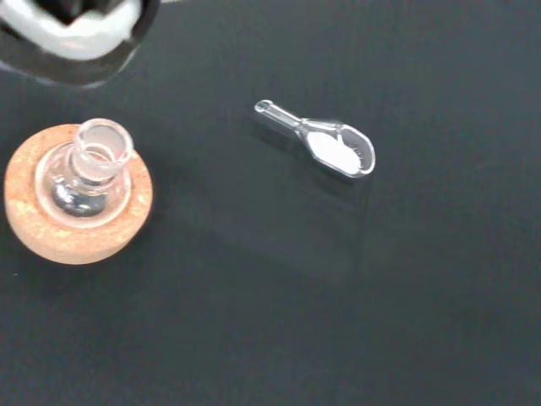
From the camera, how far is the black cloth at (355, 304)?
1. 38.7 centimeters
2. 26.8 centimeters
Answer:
1
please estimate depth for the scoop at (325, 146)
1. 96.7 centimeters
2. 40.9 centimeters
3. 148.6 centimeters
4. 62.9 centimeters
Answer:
2
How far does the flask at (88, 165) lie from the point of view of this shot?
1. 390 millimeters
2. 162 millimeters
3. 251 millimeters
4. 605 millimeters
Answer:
3
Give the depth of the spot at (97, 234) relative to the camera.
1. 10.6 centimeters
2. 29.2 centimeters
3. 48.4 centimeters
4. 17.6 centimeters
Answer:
2
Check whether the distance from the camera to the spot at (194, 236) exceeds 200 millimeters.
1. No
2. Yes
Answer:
2
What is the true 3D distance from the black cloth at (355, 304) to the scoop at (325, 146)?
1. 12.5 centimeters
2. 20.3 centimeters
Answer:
1
